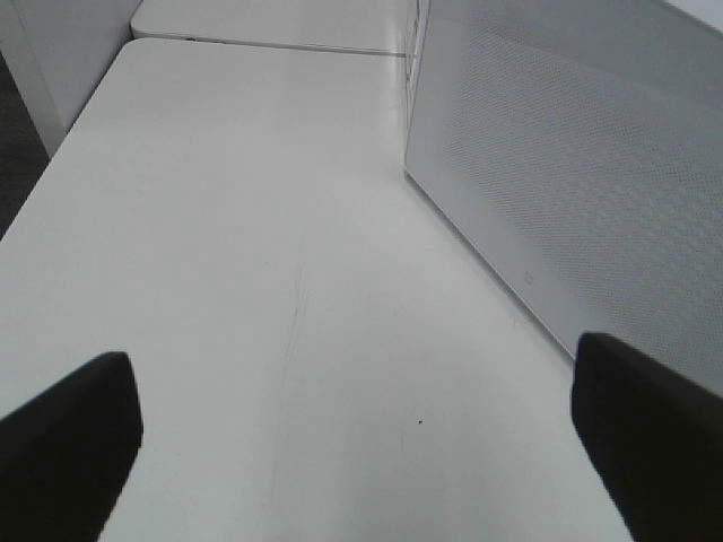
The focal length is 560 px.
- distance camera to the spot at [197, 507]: 33.8 centimetres.
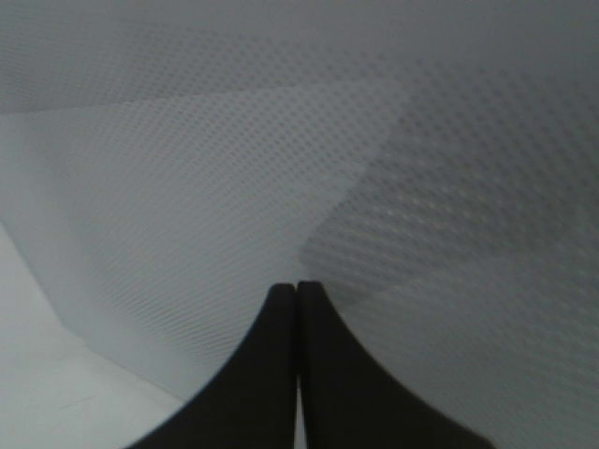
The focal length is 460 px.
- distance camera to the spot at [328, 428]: 6.1 centimetres.
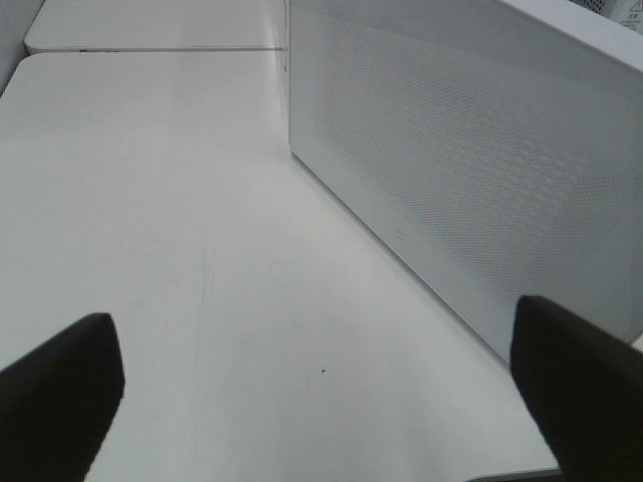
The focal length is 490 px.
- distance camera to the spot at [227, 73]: 65.8 centimetres.
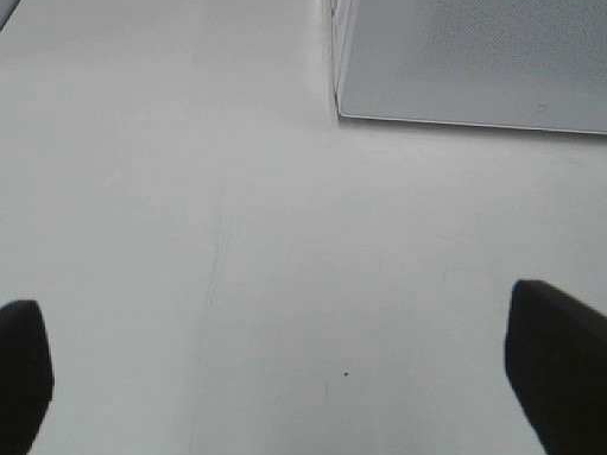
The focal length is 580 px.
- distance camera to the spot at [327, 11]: 66.6 centimetres.
